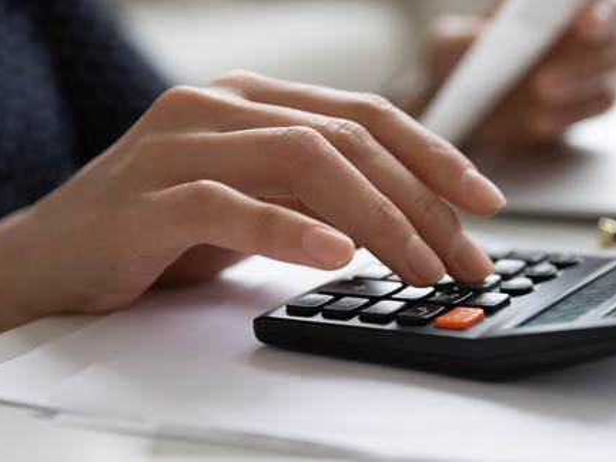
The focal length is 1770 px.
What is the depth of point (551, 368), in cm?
50.3
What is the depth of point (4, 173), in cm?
100.3
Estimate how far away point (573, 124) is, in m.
0.869
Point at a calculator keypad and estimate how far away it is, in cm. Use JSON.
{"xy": [437, 298], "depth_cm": 53.6}
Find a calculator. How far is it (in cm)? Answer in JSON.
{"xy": [506, 310], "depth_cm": 52.9}
